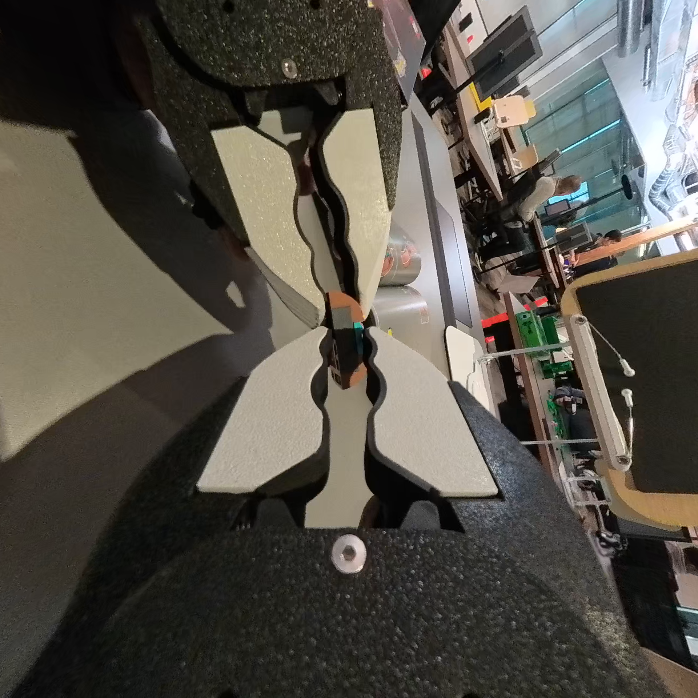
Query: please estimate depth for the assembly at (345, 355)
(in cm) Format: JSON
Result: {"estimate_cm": 14.0}
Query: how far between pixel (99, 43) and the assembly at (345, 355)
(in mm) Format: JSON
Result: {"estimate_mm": 228}
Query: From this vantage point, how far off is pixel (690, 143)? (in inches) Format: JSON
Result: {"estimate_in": 171.2}
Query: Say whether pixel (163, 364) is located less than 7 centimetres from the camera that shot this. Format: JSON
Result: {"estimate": false}
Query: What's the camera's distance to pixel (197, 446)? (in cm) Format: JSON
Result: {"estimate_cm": 7.2}
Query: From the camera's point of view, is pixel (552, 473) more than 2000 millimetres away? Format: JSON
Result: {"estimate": false}
